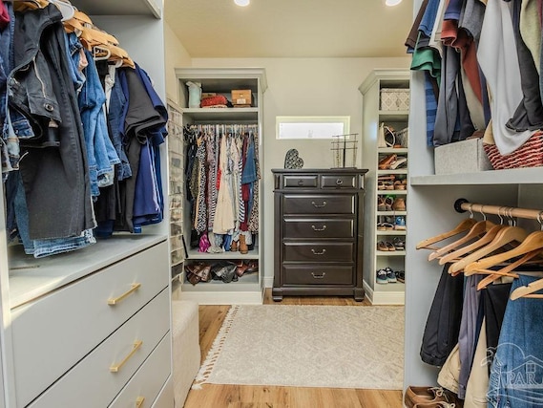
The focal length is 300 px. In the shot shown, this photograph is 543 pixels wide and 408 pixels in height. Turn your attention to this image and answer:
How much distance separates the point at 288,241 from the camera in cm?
281

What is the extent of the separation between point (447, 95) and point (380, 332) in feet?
5.93

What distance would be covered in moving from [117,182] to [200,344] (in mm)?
1457

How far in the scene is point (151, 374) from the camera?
1209 millimetres

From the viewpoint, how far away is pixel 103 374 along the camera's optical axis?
0.91 m

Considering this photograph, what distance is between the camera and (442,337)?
1.16 metres

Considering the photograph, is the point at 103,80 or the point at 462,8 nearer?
the point at 462,8

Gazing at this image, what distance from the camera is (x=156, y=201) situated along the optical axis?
48.0 inches

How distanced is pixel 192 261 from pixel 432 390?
232cm

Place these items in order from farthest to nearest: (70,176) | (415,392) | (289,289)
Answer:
(289,289)
(415,392)
(70,176)

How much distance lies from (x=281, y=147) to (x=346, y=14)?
133 centimetres

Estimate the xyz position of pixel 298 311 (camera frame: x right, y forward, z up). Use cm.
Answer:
(24, 262, -94)

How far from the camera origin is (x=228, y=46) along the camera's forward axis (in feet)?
9.64

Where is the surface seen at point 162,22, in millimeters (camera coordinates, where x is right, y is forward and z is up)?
(-478, 1353, 800)

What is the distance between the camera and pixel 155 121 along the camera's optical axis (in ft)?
3.74

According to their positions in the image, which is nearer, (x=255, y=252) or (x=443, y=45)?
(x=443, y=45)

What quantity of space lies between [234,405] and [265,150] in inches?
91.7

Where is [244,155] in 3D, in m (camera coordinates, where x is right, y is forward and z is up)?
(-0.24, 2.78, 0.45)

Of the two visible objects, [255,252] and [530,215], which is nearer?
[530,215]

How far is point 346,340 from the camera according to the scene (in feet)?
7.01

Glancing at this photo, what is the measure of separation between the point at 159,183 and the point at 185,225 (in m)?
1.62

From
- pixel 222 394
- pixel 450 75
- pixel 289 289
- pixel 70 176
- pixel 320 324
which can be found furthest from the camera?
pixel 289 289

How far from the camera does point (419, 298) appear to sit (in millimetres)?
1356
